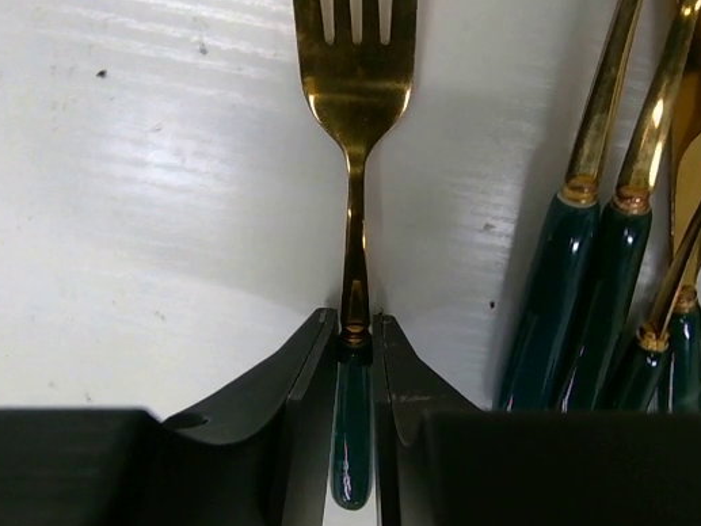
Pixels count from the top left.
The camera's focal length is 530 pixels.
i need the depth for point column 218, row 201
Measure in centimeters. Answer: The depth is 13.3 cm.
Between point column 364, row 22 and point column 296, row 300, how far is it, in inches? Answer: That's roughly 3.0 in.
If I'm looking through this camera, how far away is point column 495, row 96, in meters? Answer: Approximately 0.114 m.
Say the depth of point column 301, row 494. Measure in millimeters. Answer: That's 86 mm.
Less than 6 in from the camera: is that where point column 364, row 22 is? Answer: Yes
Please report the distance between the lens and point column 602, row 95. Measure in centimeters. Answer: It's roughly 10.5 cm from the lens.
